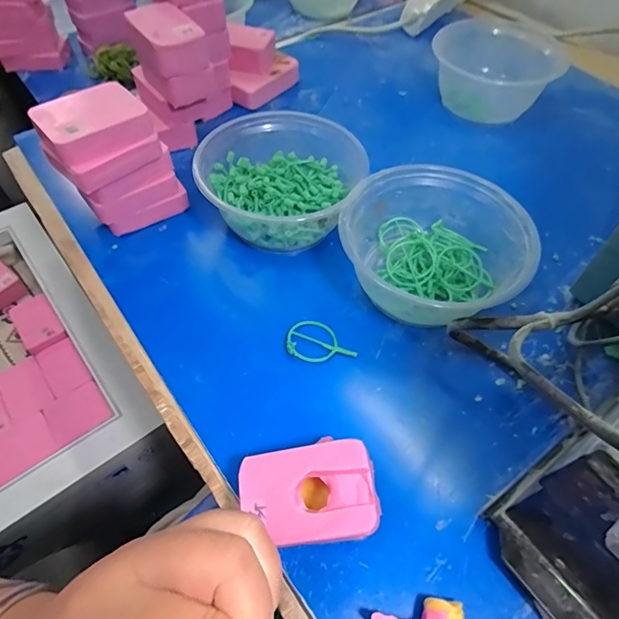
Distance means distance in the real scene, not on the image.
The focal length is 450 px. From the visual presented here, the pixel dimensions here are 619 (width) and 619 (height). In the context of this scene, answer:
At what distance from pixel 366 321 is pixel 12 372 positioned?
416 mm

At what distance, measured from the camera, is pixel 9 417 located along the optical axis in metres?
0.47

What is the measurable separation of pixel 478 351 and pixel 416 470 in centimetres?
10.1

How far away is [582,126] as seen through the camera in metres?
0.49

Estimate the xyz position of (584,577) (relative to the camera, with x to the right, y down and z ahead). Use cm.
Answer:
(13.2, 12.9, 21.5)

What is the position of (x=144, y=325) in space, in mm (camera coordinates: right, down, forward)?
(-123, 12, 334)

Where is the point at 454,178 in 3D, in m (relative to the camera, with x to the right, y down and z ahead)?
(0.112, -0.101, 0.347)

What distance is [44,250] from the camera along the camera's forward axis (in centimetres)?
57.3

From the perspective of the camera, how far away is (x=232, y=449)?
28.0 cm

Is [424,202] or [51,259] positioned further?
[51,259]

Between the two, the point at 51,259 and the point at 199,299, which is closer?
the point at 199,299

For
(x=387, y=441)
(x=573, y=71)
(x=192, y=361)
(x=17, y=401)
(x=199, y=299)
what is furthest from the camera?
(x=573, y=71)

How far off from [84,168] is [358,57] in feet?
1.30

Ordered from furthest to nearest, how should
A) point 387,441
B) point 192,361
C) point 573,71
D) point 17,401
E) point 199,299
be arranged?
point 573,71, point 17,401, point 199,299, point 192,361, point 387,441

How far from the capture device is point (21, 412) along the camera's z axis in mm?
478

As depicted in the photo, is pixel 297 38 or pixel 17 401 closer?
pixel 17 401

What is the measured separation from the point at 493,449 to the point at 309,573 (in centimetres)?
13.5

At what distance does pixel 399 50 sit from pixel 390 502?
1.818ft

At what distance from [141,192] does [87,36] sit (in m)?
0.33

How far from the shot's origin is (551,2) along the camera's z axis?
0.62 m

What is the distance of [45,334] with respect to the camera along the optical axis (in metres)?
0.52

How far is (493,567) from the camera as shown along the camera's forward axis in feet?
0.81

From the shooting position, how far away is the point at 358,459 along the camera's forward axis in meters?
0.23
